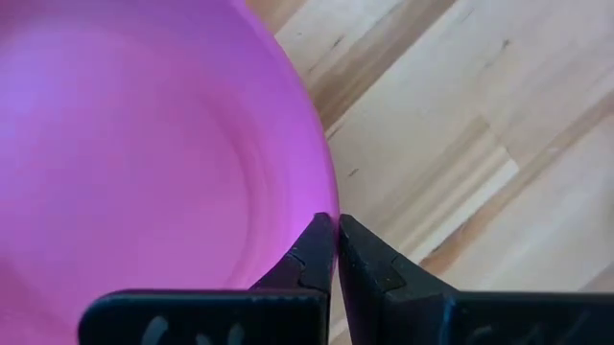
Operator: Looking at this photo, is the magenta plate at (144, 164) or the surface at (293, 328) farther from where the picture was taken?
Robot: Farther: the magenta plate at (144, 164)
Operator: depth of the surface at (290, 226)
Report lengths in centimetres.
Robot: Looks like 12.9 centimetres.
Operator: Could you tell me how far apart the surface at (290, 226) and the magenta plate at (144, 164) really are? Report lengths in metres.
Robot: My estimate is 0.066 metres.
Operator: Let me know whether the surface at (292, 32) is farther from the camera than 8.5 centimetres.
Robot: yes
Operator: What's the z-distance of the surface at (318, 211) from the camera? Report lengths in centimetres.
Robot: Around 11.2 centimetres.
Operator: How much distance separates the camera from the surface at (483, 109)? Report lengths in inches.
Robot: The depth is 5.8 inches.
